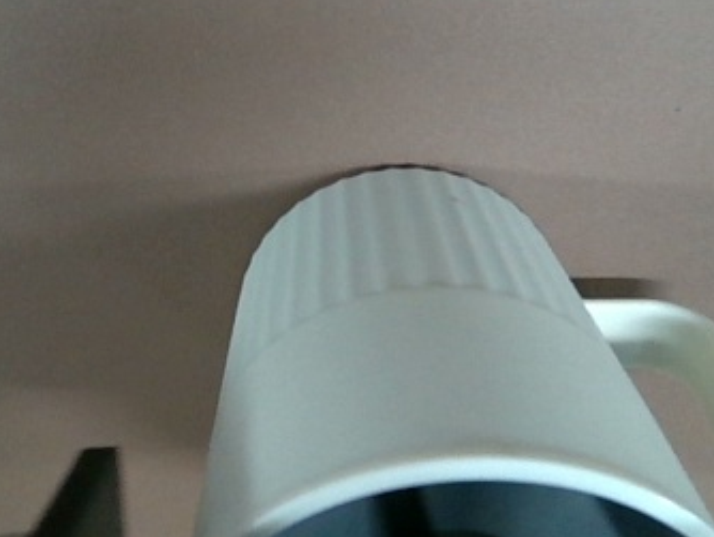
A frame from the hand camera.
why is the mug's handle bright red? it isn't red, the handle is white like the rest of the mug.
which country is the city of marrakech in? morocco
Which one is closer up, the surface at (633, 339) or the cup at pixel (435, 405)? the cup at pixel (435, 405)
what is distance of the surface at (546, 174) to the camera about 182 millimeters
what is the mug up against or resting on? a plain brownish-beige surface
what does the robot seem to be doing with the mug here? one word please grasping
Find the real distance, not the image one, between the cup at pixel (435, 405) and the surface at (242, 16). about 93 millimeters
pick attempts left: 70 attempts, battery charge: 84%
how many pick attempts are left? there are 70 attempts left.
